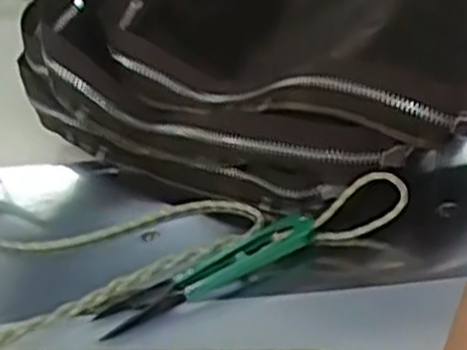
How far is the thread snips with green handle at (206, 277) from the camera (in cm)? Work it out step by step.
Edges: (101, 337), (314, 222)
Physical size ≈ 11.1 cm
Size in the image = sqrt((314 - 101)^2 + (337 - 222)^2) = 242 px
Focal length ≈ 800 px
Depth = focal length * physical size / size in the image = 800 * 11.1 / 242 = 36.7 cm
